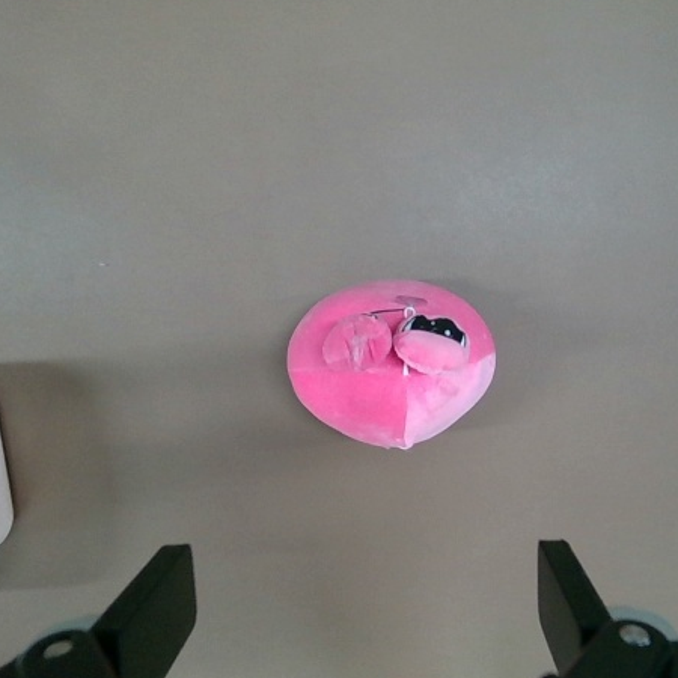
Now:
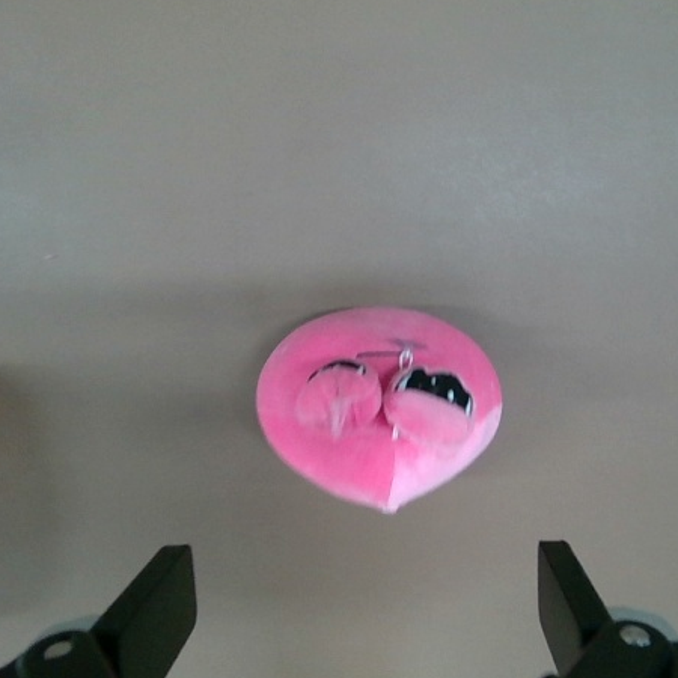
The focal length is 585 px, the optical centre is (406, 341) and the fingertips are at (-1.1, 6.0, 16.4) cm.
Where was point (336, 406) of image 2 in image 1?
[356, 341]
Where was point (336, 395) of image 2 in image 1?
[355, 334]
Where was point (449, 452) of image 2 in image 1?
[452, 389]
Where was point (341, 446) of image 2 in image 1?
[362, 383]
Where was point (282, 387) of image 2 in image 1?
[309, 346]
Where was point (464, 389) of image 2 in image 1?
[459, 329]
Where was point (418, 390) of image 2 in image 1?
[420, 330]
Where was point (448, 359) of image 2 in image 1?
[445, 311]
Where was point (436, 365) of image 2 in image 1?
[434, 314]
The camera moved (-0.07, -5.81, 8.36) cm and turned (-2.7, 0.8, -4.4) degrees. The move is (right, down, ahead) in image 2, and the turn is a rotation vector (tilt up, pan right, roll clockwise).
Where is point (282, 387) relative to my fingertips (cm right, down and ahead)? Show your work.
In image 1: (309, 346)
Lens distortion: small
With the camera's turn undone = (309, 346) rotated by (2.7, -0.8, 4.4) degrees = (301, 311)
Parallax in y = 311 − 387 = -76 px
Pixels from centre = 311 − 341 = -30 px
Depth = (focal length × move down − pixels from centre × move ahead) / parallax = (585 × (-5.81) − (-30) × 8.36) / (-76) = (-3398.85 − (-250.8)) / (-76) = -3148.05 / (-76) = 41.4 cm
Right of the camera = (x − centre x) × depth / focal length = (282 − 406) × 41.4 / 585 = -8.8 cm
Down from the camera = (y − centre y) × depth / focal length = (387 − 341) × 41.4 / 585 = 3.3 cm
Offset = (right, down, depth) − fingertips = (-8.8, 3.3, 41.4) − (-1.1, 6.0, 16.4) = (-7.7, -2.7, 25.0) cm
Would the fingertips close on that exact spot? no
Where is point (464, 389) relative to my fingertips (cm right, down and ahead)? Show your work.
In image 1: (459, 329)
Lens distortion: small
With the camera's turn undone = (459, 329) rotated by (2.7, -0.8, 4.4) degrees = (453, 305)
Parallax in y = 305 − 389 = -84 px
Pixels from centre = 305 − 341 = -36 px
Depth = (focal length × move down − pixels from centre × move ahead) / parallax = (585 × (-5.81) − (-36) × 8.36) / (-84) = (-3398.85 − (-300.96)) / (-84) = -3097.89 / (-84) = 36.9 cm
Right of the camera = (x − centre x) × depth / focal length = (464 − 406) × 36.9 / 585 = 3.7 cm
Down from the camera = (y − centre y) × depth / focal length = (389 − 341) × 36.9 / 585 = 3.0 cm
Offset = (right, down, depth) − fingertips = (3.7, 3.0, 36.9) − (-1.1, 6.0, 16.4) = (4.8, -3.0, 20.5) cm
Would the fingertips close on that exact spot? no
